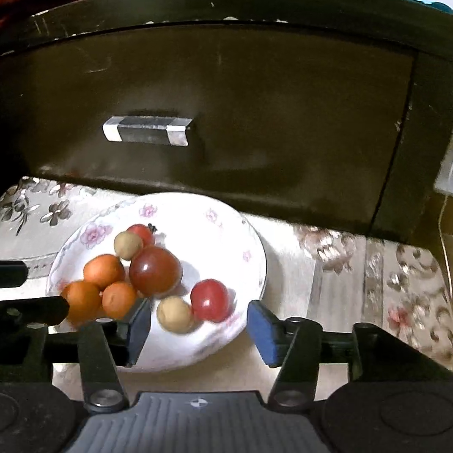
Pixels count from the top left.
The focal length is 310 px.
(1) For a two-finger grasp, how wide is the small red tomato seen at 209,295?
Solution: 2.8 cm
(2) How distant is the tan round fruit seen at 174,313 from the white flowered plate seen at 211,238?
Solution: 9.0 cm
